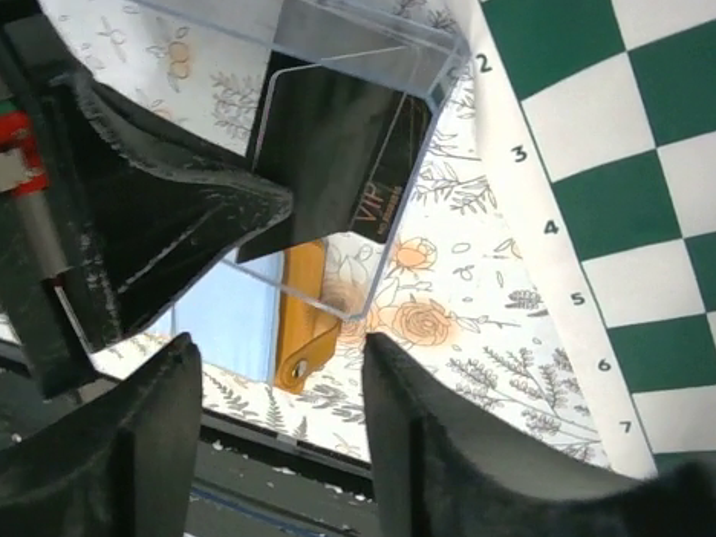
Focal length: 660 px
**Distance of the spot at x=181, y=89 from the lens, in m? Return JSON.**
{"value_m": 0.292}

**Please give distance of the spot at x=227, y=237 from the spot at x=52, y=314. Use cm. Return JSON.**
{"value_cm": 7.3}

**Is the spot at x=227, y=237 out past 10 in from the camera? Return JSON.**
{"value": false}

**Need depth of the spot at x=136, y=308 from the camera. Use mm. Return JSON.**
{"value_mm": 200}

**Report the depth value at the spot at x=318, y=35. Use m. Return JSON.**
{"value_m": 0.245}

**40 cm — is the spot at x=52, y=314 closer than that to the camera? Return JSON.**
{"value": true}

